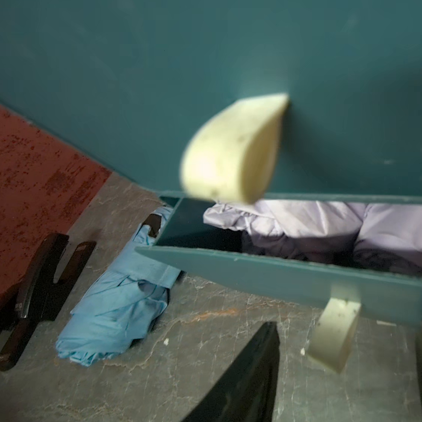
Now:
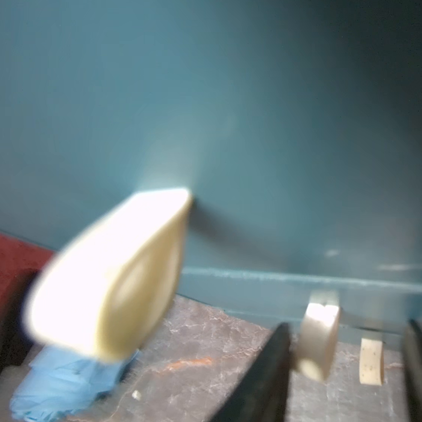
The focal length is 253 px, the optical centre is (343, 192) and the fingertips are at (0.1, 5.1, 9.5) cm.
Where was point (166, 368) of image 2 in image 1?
[194, 319]
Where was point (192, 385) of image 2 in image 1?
[220, 333]
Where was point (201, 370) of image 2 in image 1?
[228, 319]
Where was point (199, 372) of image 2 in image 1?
[226, 322]
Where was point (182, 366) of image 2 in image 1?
[209, 317]
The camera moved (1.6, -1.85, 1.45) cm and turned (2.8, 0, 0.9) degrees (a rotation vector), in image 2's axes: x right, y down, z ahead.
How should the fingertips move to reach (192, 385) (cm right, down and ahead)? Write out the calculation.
Same point in image 1: (220, 333)
Lens distortion: small
Without the rotation = (220, 333) rotated by (-2.8, 0, -0.9) degrees = (219, 352)
Parallax in y = 352 - 385 = -33 px
Pixels from centre = 352 - 192 = 160 px
Depth = (focal length * move down - pixels from centre * move ahead) / parallax = (253 * (-1.85) - 160 * 1.45) / (-33) = (-468.05 - 232) / (-33) = -700.05 / (-33) = 21.2 cm
Right of the camera: about -12.7 cm
Down from the camera: about 15.1 cm
Offset = (right, down, depth) - fingertips = (-12.7, 15.1, 21.2) - (0.1, 5.1, 9.5) = (-12.8, 10.0, 11.7) cm
Is that point where the fingertips would close? no
